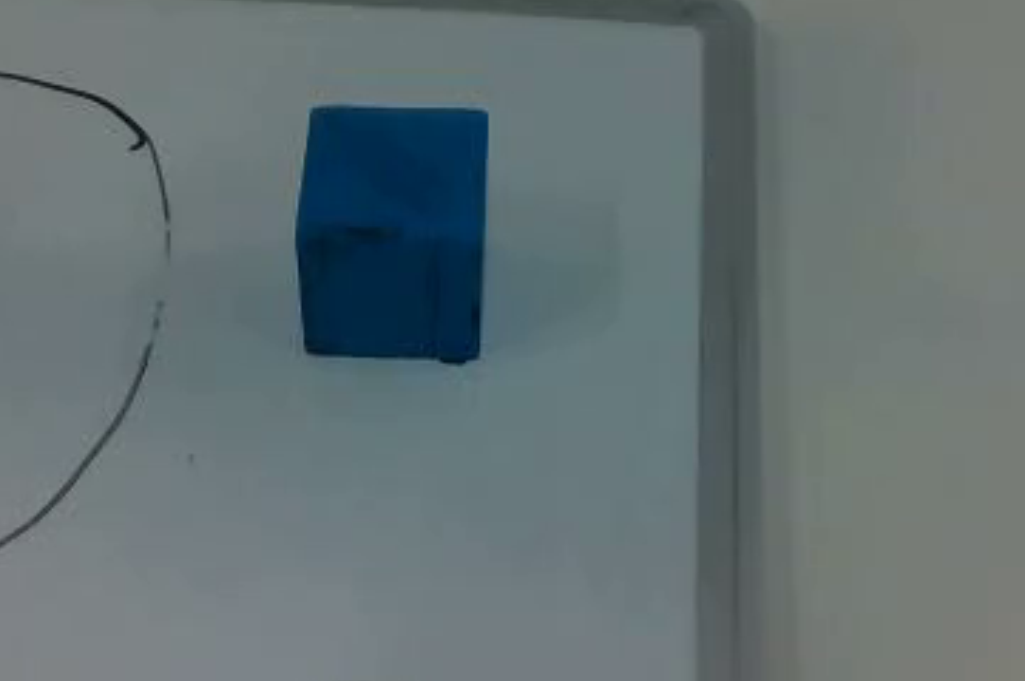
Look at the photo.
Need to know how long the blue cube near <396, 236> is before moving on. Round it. Approx. 7 cm
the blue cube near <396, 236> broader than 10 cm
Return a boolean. False
